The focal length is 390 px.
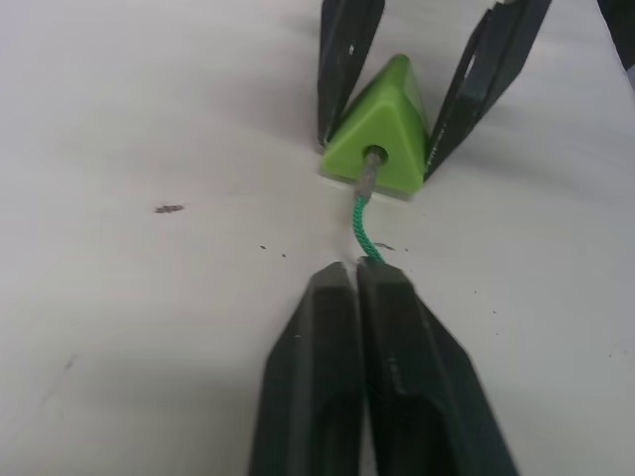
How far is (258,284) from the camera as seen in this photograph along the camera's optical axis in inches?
3.73

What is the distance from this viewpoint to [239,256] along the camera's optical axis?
9.9cm

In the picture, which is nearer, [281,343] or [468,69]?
[281,343]

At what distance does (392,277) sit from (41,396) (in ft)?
0.249

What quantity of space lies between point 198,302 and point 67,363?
0.030 meters

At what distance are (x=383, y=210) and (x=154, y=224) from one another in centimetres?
6.5

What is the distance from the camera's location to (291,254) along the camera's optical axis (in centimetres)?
10.2

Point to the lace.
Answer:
(360, 226)

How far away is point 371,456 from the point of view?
0.075 metres

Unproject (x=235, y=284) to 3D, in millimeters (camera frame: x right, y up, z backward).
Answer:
(-20, -12, -94)

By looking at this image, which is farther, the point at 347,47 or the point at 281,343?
the point at 347,47

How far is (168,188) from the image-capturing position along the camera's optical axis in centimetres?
10.9

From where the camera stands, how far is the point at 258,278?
0.096 metres

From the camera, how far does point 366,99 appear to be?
4.39 inches

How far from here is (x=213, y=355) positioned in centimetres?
8.4

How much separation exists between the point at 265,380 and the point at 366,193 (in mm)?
59

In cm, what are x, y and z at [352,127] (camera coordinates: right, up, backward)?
(1.0, 3.0, -10.8)
